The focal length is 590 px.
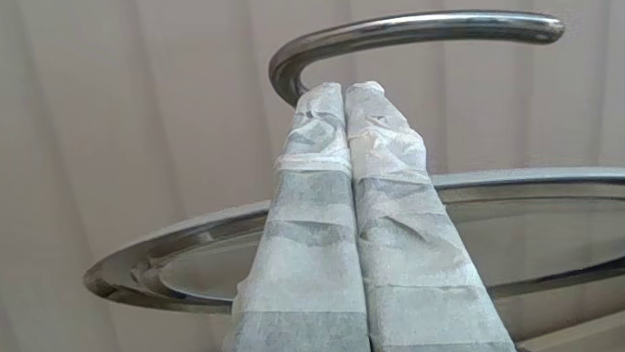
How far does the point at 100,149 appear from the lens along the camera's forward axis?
1.467ft

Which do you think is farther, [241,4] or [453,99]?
[453,99]

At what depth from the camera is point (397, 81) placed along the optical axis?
0.486 meters

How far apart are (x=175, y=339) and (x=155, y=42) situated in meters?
0.260

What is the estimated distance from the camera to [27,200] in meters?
0.448

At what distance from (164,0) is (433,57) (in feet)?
0.717

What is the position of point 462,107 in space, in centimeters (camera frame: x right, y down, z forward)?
(12.8, -5.9, 51.1)

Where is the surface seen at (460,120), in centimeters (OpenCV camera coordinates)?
(12.8, -4.8, 51.6)

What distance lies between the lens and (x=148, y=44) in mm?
424

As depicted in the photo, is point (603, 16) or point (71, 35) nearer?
point (71, 35)

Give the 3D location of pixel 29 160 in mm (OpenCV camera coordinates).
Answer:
(-211, -12, 436)

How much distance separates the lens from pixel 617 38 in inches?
20.27

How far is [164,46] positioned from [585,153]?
39.3 cm

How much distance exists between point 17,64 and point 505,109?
392 mm

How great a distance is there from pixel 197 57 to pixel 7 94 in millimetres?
137

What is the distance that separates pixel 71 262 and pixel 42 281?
0.090ft

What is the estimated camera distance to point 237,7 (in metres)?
0.429

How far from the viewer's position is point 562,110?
0.534 meters

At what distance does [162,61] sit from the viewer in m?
0.431

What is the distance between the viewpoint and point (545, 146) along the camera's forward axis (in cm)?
54.7

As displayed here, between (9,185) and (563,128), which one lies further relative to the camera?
(563,128)
